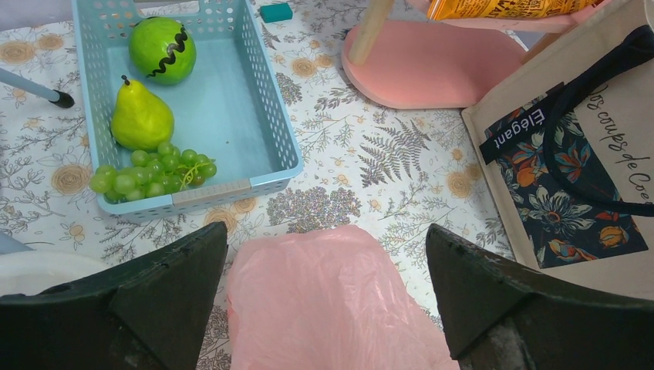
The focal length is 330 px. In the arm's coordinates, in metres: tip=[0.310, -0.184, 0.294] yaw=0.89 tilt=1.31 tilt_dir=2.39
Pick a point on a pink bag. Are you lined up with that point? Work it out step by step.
Pink bag: at (303, 271)
Spot straight below the gripper: (289, 274)
Gap right in the picture ≈ 0.012 m
Gap up in the picture ≈ 0.003 m
Picture right, in the arm's axes = (cos(yaw), sin(yaw)) = (cos(0.89), sin(0.89)) = (0.629, 0.777)
Picture up, in the arm's axes = (-sin(yaw), cos(yaw)) = (-0.777, 0.629)
Move = gap right × picture right + gap up × picture up = 0.012 × (0.629, 0.777) + 0.003 × (-0.777, 0.629) = (0.005, 0.011) m
Goal = tip + move = (0.310, -0.184) + (0.005, 0.011) = (0.315, -0.173) m
Length of the move = √(0.005² + 0.011²) = 0.012 m
Lined up (within 0.02 m)? 0.012 < 0.02, so yes
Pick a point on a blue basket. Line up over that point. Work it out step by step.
Blue basket: at (232, 122)
Spot straight below the gripper: (289, 274)
Gap right in the picture ≈ -0.071 m
Gap up in the picture ≈ 0.235 m
Picture right, in the arm's axes = (cos(yaw), sin(yaw)) = (cos(0.89), sin(0.89)) = (0.629, 0.777)
Picture up, in the arm's axes = (-sin(yaw), cos(yaw)) = (-0.777, 0.629)
Move = gap right × picture right + gap up × picture up = -0.071 × (0.629, 0.777) + 0.235 × (-0.777, 0.629) = (-0.227, 0.093) m
Goal = tip + move = (0.310, -0.184) + (-0.227, 0.093) = (0.083, -0.091) m
Length of the move = √((-0.227)² + 0.093²) = 0.245 m
Lined up to begin with (within 0.02 m)? 0.245 ≥ 0.02, so no
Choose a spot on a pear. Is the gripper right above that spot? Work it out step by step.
Pear: at (143, 119)
Spot straight below the gripper: (289, 274)
Gap right in the picture ≈ -0.160 m
Gap up in the picture ≈ 0.180 m
Picture right, in the arm's axes = (cos(yaw), sin(yaw)) = (cos(0.89), sin(0.89)) = (0.629, 0.777)
Picture up, in the arm's axes = (-sin(yaw), cos(yaw)) = (-0.777, 0.629)
Move = gap right × picture right + gap up × picture up = -0.160 × (0.629, 0.777) + 0.180 × (-0.777, 0.629) = (-0.241, -0.011) m
Goal = tip + move = (0.310, -0.184) + (-0.241, -0.011) = (0.069, -0.195) m
Length of the move = √((-0.241)² + (-0.011)²) = 0.241 m
Lined up (within 0.02 m)? 0.241 ≥ 0.02, so no
